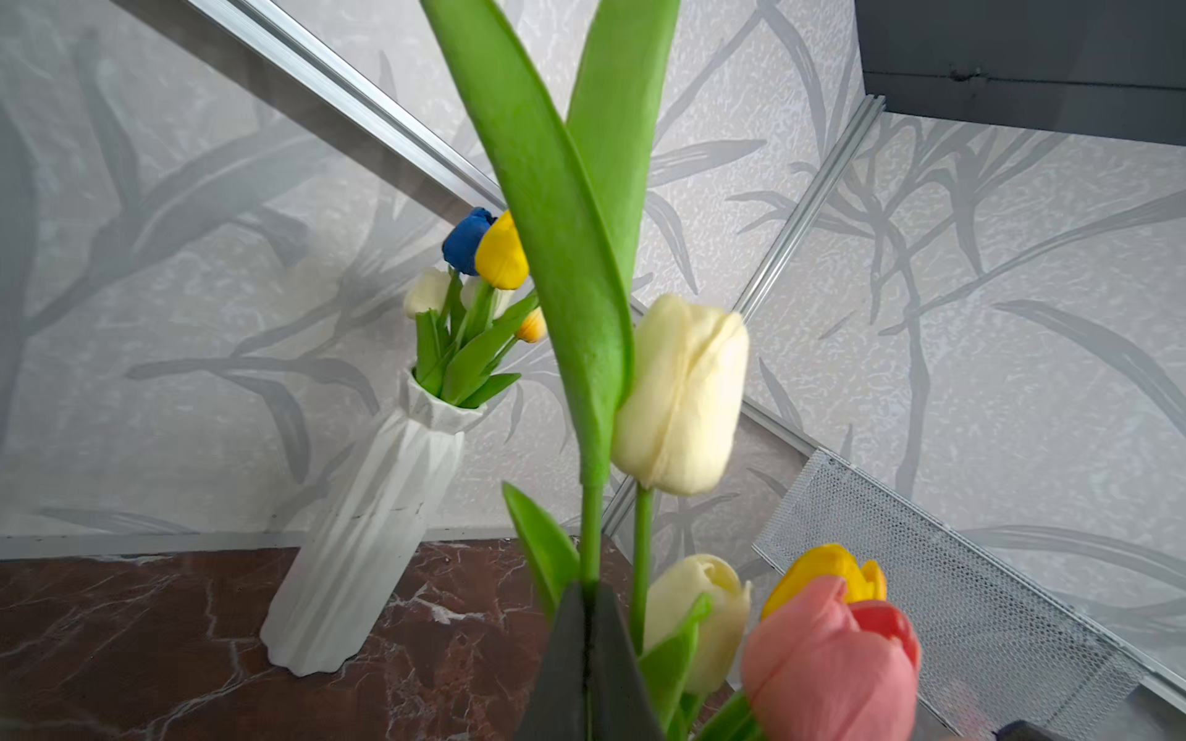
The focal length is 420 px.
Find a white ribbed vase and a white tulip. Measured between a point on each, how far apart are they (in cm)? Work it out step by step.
White ribbed vase: at (393, 480), depth ≈ 30.5 cm
White tulip: at (677, 415), depth ≈ 9.0 cm
Difference across the image ≈ 17.7 cm
Depth difference = 30.5 − 9.0 = 21.5 cm
Distance = √(difference across the image² + depth difference²) = √(17.7² + 21.5²) = 27.8 cm
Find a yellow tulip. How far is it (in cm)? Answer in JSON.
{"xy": [500, 258], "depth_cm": 24.6}
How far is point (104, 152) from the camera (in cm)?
26.6
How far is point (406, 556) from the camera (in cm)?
34.0
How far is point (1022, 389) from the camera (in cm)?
58.9
